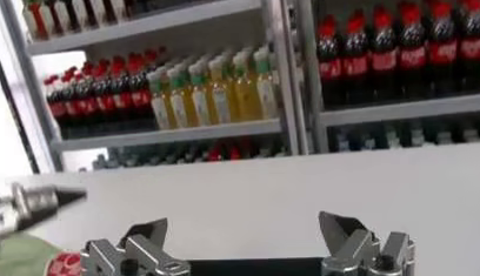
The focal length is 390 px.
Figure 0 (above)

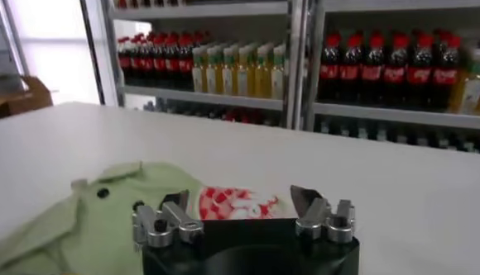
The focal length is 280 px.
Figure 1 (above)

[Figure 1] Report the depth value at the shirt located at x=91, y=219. I'd say 345 millimeters.
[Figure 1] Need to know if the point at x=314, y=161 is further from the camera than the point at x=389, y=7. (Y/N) N
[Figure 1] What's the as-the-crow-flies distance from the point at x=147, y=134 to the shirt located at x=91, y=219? roughly 309 millimeters
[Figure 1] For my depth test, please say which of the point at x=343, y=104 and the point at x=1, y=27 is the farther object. The point at x=1, y=27 sits farther back.
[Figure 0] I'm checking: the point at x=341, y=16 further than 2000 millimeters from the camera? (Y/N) N
